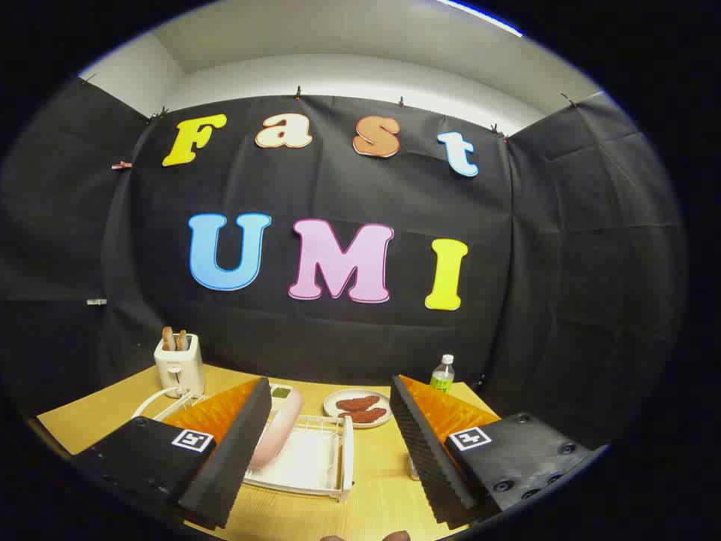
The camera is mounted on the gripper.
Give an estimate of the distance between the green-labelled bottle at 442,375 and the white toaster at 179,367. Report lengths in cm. 67.9 cm
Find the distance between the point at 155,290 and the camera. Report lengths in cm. 70.9 cm
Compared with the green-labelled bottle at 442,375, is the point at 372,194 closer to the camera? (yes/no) no
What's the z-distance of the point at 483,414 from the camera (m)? 0.082 m
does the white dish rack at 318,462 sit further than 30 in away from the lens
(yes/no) no
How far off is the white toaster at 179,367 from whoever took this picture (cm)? 44.3 cm
